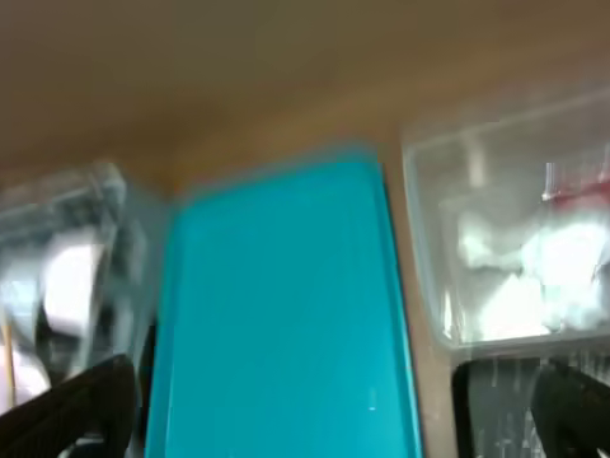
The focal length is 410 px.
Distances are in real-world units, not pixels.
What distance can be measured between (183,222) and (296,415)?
1.011 feet

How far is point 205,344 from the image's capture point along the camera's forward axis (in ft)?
1.651

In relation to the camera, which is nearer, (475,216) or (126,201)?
(475,216)

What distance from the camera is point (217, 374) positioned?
47.8cm

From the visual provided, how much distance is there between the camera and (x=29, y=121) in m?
0.658

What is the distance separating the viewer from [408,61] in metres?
0.530

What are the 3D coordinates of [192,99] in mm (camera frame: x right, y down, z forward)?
(-159, -184, 598)

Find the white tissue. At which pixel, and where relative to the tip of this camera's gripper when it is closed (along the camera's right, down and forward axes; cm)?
(540, 267), offset (20.6, 0.1, 26.2)

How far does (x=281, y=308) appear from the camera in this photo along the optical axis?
1.562 feet

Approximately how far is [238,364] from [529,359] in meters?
0.300

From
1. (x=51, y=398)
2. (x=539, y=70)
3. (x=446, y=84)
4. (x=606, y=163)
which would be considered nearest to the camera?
(x=51, y=398)

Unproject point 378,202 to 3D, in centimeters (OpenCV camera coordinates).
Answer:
(8.4, -3.0, 47.0)

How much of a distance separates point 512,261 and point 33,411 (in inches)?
15.22

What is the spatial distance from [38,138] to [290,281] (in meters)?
0.510

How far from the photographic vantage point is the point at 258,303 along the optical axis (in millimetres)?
492

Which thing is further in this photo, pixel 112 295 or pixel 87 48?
pixel 87 48

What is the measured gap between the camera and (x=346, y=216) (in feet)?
1.594

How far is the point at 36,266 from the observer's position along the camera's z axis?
0.535m
